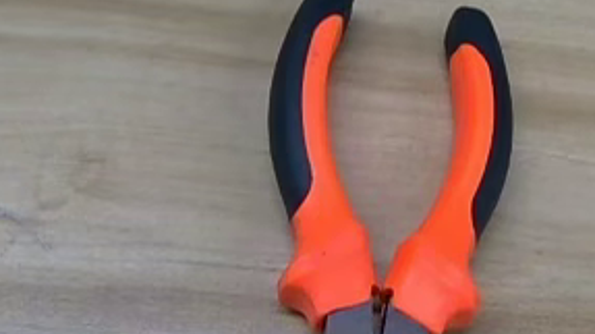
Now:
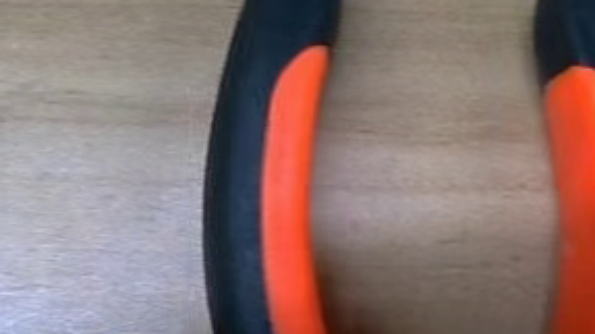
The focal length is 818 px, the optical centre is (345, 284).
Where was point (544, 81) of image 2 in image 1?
[448, 57]
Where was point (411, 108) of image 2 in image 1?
[371, 73]
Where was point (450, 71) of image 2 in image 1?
[393, 59]
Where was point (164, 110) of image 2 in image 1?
[240, 61]
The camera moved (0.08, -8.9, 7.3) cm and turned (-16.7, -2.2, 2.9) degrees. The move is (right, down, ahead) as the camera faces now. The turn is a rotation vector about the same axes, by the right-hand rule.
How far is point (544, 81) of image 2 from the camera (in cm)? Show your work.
Match in image 1: (448, 57)
Lens distortion: small
With the camera's turn undone = (448, 57) rotated by (16.7, 2.2, -2.9) degrees = (477, -241)
Disparity in y = -241 - 81 = -322 px
Pixels from centre = -241 - 284 = -525 px
Depth = (focal length · move down - pixels from centre · move ahead) / disparity = (818 · (-8.9) - (-525) · 7.3) / (-322) = (-7280.2 - (-3832.5)) / (-322) = -3447.7 / (-322) = 10.7 cm
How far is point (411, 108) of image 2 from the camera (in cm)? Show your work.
Match in image 1: (371, 73)
Lens distortion: small
With the camera's turn undone = (371, 73) rotated by (16.7, 2.2, -2.9) degrees = (389, -213)
Disparity in y = -213 - 108 = -321 px
Pixels from centre = -213 - 284 = -497 px
Depth = (focal length · move down - pixels from centre · move ahead) / disparity = (818 · (-8.9) - (-497) · 7.3) / (-321) = (-7280.2 - (-3628.1)) / (-321) = -3652.1 / (-321) = 11.4 cm
